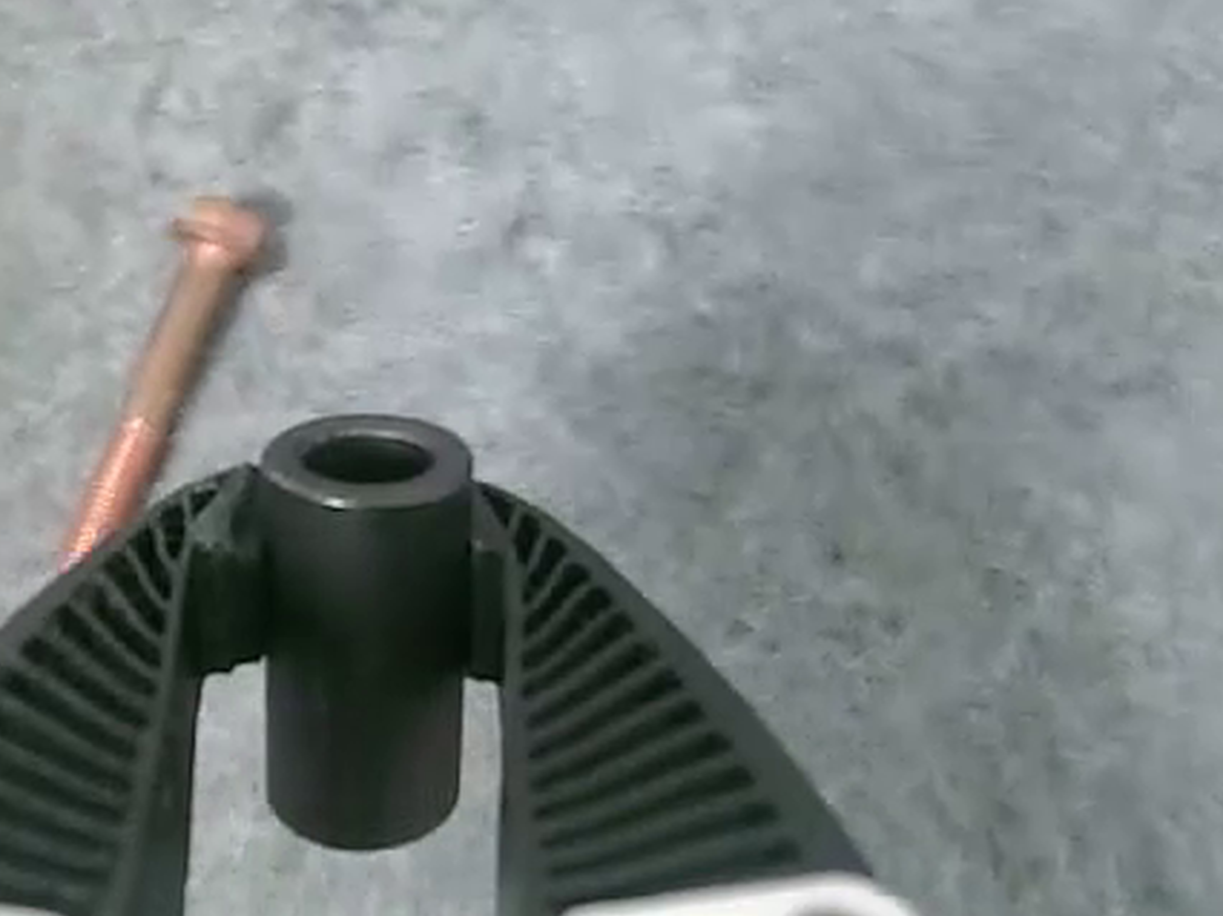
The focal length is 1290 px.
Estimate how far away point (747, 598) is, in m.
0.22
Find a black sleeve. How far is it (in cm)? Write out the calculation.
Location: (363, 615)
Opposite edges: (265, 633), (472, 633)
Span in the image = 472 - 265 = 207 px
True span: about 1.9 cm
Depth = focal length * true span / span in the image = 1290 * 1.9 / 207 = 11.8 cm
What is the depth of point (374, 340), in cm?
24.8
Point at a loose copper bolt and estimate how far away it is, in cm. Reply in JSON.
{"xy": [159, 363], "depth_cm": 24.3}
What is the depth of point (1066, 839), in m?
0.20
